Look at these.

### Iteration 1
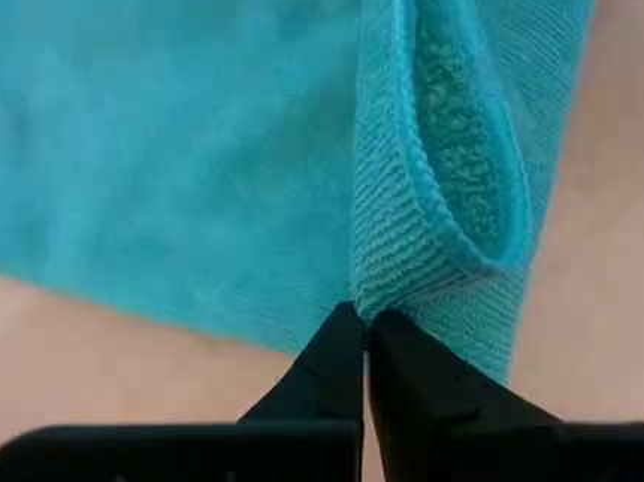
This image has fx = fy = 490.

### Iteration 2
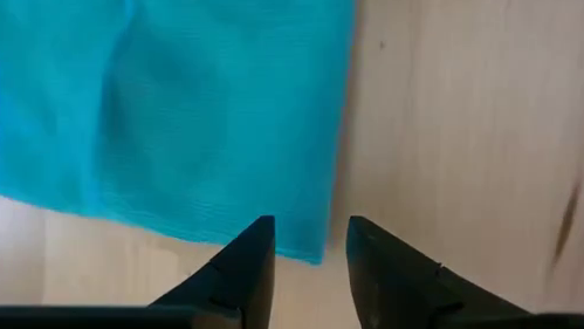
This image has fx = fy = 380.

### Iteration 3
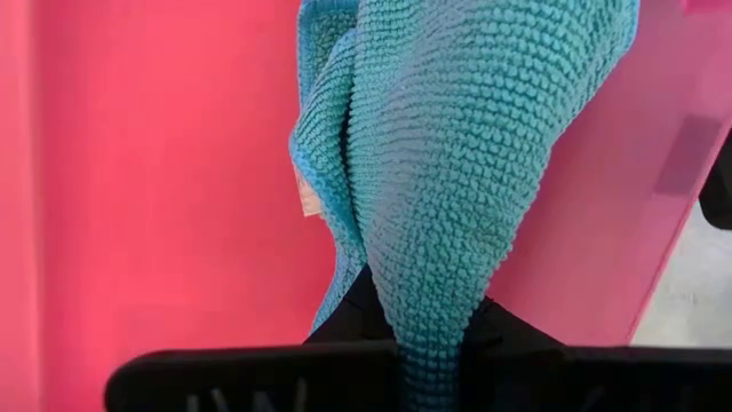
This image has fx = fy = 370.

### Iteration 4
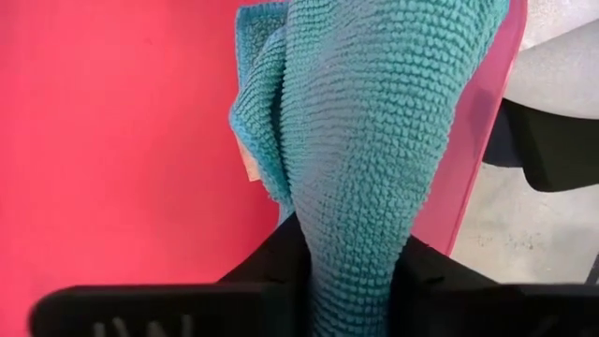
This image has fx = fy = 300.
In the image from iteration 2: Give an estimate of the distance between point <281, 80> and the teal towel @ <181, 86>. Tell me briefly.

Approximately 4.6 cm.

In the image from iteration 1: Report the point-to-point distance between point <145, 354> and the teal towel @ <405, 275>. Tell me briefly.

About 9.0 cm, straight-line.

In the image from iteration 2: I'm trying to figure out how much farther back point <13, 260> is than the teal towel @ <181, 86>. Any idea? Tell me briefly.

About 6.1 cm.

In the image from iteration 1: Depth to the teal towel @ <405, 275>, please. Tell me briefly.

9.6 cm or so.

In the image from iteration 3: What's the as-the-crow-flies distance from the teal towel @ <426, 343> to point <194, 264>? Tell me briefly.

Roughly 10.9 cm in a straight line.

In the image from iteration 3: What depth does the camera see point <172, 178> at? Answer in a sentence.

The depth is 13.3 cm.

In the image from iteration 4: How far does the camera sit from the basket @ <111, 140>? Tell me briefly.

About 12.6 cm.

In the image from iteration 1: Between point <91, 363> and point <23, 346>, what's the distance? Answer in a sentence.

The distance is about 2.4 cm.

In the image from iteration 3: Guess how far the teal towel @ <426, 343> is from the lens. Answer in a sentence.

The depth is 6.6 cm.

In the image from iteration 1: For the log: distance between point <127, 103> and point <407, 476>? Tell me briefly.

About 14.6 cm.

